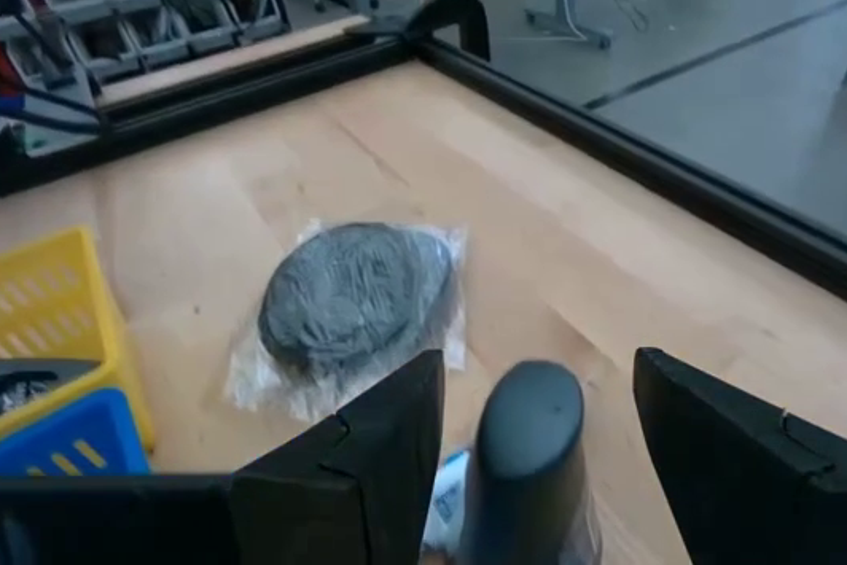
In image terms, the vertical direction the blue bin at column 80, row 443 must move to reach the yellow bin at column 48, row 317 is up.
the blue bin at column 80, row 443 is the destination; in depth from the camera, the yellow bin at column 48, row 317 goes closer
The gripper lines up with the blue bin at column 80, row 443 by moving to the left.
